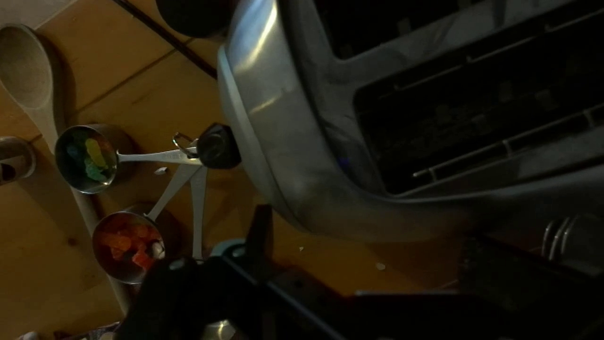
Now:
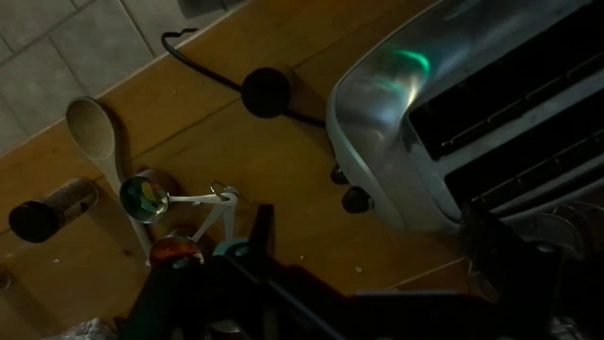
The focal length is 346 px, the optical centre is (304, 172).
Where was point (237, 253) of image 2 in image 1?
on the gripper
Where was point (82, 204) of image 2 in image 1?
[4, 166]
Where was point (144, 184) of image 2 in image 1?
[89, 141]
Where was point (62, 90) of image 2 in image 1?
hidden
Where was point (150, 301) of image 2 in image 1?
on the gripper
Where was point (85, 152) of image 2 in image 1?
[16, 100]
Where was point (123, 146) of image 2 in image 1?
[67, 93]
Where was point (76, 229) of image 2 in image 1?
[8, 209]
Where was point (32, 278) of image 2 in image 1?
out of view
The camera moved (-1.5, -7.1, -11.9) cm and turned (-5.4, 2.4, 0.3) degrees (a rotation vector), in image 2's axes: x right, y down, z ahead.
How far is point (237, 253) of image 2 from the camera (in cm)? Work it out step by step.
In image 1: it moves with the camera, so can't triangulate
Depth: about 11.4 cm
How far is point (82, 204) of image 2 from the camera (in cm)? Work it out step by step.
In image 1: (4, 166)
Lens distortion: small
Without the rotation = (4, 166) rotated by (5.4, -2.4, -0.3) degrees = (-24, 134)
Parallax in x = -24 - 82 = -106 px
Pixels from centre = -24 - 304 = -328 px
Depth = (focal length * move right - pixels from centre * move ahead) / parallax = (346 * (-1.5) - (-328) * (-11.9)) / (-106) = (-519 - 3903.2) / (-106) = -4422.2 / (-106) = 41.7 cm
